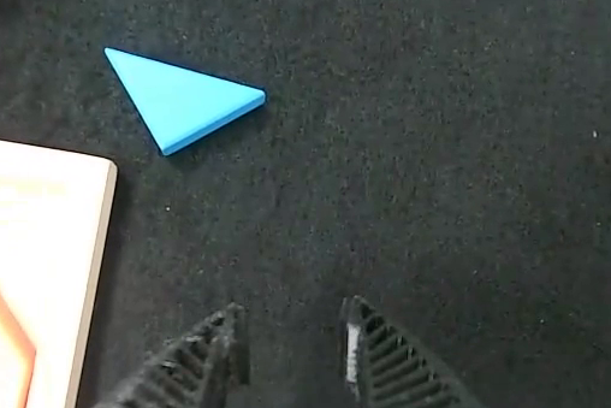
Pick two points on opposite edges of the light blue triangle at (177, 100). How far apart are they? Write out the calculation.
True size ~ 2.6 cm
Endpoints: (163, 154), (186, 69)
Apparent size = sqrt((186 - 163)**2 + (154 - 69)**2) = 88 px
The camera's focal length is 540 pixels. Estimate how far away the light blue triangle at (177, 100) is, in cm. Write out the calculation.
Depth = focal length * true size / apparent size = 540 * 2.6 / 88 = 16.0 cm
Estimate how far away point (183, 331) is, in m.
0.158
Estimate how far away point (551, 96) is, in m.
0.173
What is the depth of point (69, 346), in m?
0.152
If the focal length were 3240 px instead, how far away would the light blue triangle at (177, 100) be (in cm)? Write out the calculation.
Depth = focal length * true size / apparent size = 3240 * 2.6 / 88 = 95.7 cm
